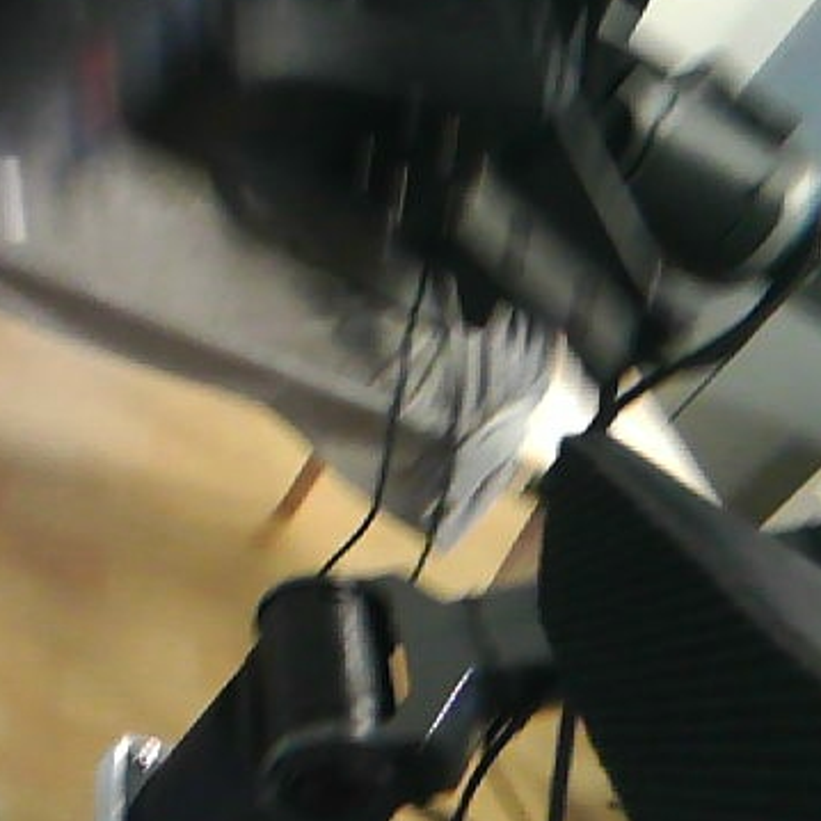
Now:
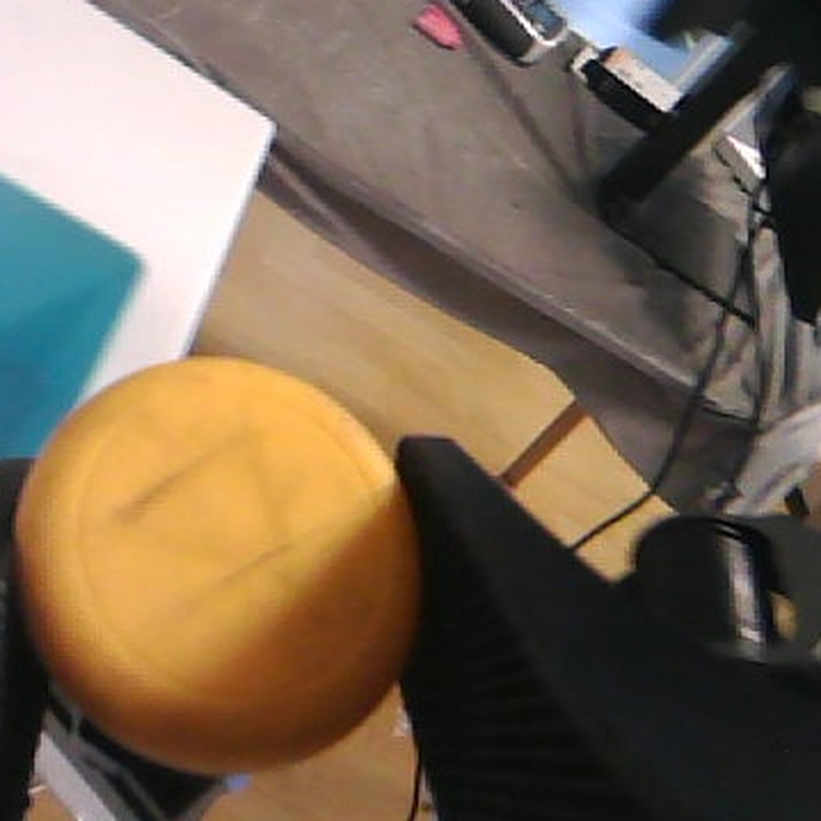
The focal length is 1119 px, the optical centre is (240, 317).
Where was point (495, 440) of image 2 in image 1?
[268, 471]
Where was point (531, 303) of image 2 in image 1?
[218, 350]
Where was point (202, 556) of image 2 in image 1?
out of view
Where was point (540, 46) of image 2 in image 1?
hidden
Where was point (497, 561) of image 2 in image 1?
on the gripper
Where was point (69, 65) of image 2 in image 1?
out of view
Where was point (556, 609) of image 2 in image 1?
on the gripper
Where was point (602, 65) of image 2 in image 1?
hidden
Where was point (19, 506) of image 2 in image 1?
moved
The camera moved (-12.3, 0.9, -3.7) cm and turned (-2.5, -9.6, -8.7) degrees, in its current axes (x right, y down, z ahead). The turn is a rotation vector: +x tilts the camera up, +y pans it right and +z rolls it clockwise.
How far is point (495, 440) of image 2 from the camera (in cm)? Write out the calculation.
In image 1: (268, 471)
Lens distortion: small
Corrected for the turn = (268, 471) rotated by (2.5, 9.6, 8.7) degrees = (436, 441)
Shift in x = 436 - 495 = -59 px
Pixels from centre = 436 - 240 = 196 px
Depth = (focal length · move right - pixels from centre · move ahead) / shift = (1119 · (-12.3) - 196 · (-3.7)) / (-59) = (-13763.7 - (-725.2)) / (-59) = -13038.5 / (-59) = 221.0 cm
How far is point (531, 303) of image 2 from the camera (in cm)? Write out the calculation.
In image 1: (218, 350)
Lens distortion: small
Corrected for the turn = (218, 350) rotated by (2.5, 9.6, 8.7) degrees = (405, 312)
Shift in x = 405 - 531 = -126 px
Pixels from centre = 405 - 240 = 165 px
Depth = (focal length · move right - pixels from centre · move ahead) / shift = (1119 · (-12.3) - 165 · (-3.7)) / (-126) = (-13763.7 - (-610.5)) / (-126) = -13153.2 / (-126) = 104.4 cm
